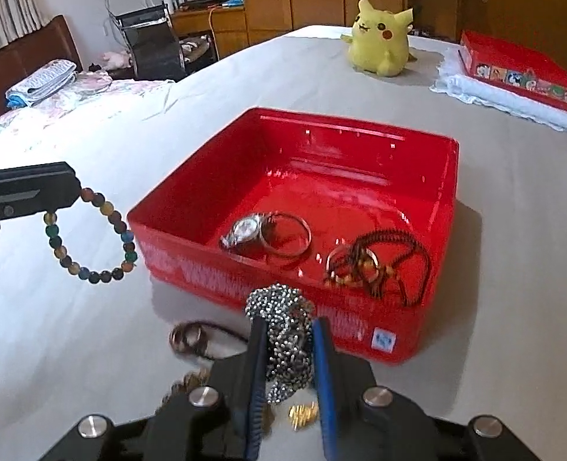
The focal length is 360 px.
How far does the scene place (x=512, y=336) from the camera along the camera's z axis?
237 mm

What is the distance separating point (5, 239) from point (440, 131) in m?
0.642

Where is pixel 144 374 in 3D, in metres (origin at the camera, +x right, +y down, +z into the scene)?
(-0.106, 0.109, 0.245)

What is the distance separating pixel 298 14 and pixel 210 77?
168.0 centimetres

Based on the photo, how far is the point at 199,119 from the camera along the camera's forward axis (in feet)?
1.859

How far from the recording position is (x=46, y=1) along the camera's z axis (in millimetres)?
1830

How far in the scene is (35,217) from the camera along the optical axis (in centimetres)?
41.8

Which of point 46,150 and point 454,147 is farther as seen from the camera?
point 46,150

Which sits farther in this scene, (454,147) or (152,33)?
(152,33)

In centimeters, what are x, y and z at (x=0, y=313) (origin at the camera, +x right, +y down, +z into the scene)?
(-30.7, 8.6, 29.6)

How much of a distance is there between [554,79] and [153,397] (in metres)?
0.804

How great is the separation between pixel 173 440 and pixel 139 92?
1.991 metres

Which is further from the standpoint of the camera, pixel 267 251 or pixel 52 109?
pixel 52 109

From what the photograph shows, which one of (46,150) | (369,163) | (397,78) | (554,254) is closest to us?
(554,254)

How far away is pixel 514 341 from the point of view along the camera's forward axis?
0.766 ft

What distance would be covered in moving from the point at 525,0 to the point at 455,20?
2.025 feet

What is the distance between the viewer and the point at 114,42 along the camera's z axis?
2.527 m

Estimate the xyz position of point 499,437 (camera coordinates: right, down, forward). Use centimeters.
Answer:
(4.6, 4.4, 5.8)

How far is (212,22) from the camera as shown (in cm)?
233.2

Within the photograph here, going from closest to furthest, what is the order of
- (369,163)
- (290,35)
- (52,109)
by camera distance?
(369,163) < (290,35) < (52,109)

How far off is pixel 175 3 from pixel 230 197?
3180mm

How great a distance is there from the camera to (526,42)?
184.1 centimetres

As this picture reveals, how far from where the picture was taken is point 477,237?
321mm
